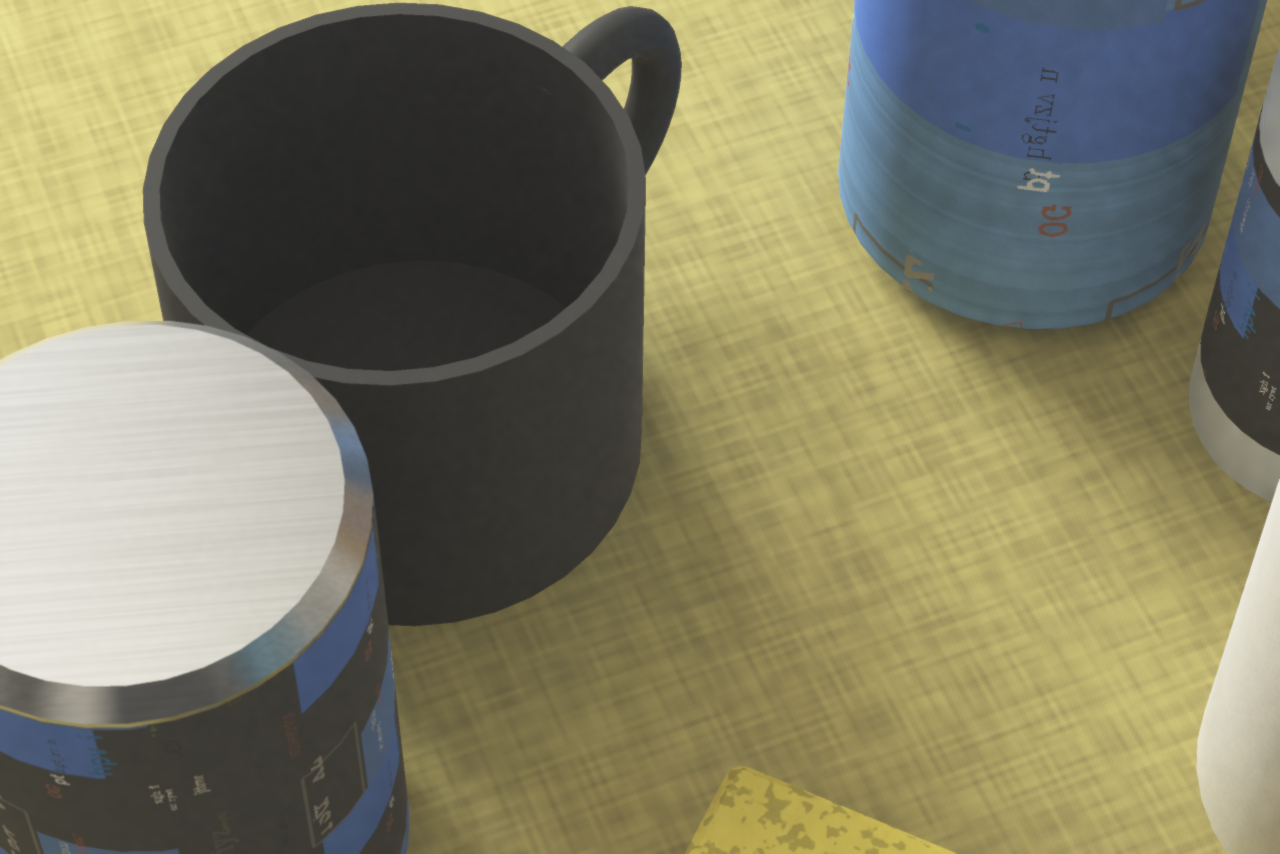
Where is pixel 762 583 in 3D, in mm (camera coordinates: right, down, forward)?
(24, 30, 564)

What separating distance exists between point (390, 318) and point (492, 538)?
7.5cm

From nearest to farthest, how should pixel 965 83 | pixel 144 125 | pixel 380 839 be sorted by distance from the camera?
pixel 380 839 < pixel 965 83 < pixel 144 125

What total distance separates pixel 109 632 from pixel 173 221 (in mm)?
128

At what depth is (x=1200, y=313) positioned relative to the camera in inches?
23.79

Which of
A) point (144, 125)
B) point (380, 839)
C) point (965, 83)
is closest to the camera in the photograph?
point (380, 839)

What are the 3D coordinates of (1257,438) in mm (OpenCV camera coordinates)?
(119, 2, 566)

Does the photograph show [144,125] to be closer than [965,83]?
No

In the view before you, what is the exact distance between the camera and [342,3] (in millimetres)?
654

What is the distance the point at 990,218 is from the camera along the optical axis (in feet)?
1.868

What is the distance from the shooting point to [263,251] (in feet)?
1.909

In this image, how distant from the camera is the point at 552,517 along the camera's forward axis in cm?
54.6

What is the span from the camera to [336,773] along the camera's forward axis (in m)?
0.465

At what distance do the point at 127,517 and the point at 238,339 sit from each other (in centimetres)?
3.8

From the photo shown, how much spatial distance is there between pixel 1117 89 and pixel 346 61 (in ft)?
0.472

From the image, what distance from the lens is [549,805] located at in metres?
0.535

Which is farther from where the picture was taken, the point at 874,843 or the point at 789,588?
the point at 789,588

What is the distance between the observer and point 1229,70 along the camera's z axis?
55.1 cm

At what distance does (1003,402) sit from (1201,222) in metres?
0.054

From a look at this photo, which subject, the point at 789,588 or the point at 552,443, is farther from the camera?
the point at 789,588

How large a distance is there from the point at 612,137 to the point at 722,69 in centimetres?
11.3

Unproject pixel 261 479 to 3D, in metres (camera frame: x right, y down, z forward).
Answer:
(-0.057, 0.008, 0.443)

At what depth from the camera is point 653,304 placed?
0.604m
